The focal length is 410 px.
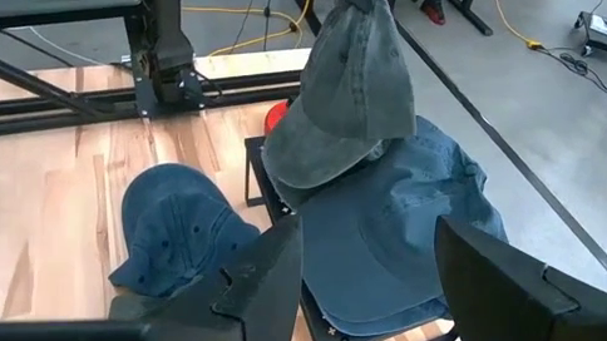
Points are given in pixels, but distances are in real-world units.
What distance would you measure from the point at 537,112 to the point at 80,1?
2486 mm

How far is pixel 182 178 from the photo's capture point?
0.68 meters

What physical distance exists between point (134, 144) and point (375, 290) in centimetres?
56.3

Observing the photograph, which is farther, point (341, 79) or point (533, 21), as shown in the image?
point (533, 21)

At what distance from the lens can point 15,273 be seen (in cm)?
59.2

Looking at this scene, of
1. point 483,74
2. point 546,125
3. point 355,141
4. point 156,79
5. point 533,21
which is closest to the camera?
point 355,141

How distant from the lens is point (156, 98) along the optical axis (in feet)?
2.73

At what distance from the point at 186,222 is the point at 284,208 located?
19.2 cm

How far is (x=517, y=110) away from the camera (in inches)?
95.59

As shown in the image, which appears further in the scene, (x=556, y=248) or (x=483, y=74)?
(x=483, y=74)

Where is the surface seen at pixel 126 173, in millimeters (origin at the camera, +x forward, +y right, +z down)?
(728, -305, 5)

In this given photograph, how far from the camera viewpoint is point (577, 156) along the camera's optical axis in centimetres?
220.0

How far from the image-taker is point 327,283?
40.1cm

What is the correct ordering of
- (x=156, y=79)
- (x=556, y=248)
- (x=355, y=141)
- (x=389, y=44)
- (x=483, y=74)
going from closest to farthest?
1. (x=389, y=44)
2. (x=355, y=141)
3. (x=156, y=79)
4. (x=556, y=248)
5. (x=483, y=74)

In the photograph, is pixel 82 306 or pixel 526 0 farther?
pixel 526 0

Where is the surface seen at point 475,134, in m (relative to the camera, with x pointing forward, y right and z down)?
(2.233, 0.981, -0.203)

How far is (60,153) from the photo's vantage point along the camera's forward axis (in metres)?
0.74

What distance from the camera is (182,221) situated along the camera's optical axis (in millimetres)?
632

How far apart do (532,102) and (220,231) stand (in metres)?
2.55

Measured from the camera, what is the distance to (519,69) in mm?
2759

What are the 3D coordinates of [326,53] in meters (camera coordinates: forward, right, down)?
(0.419, 0.025, -0.122)

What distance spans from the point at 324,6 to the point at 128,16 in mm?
2124

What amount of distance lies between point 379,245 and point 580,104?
112.37 inches
